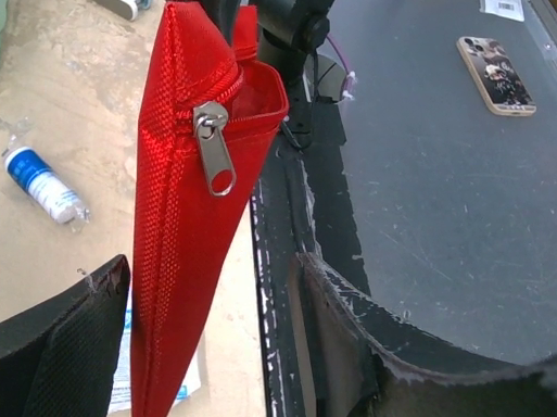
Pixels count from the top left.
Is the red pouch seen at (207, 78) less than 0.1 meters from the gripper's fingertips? yep
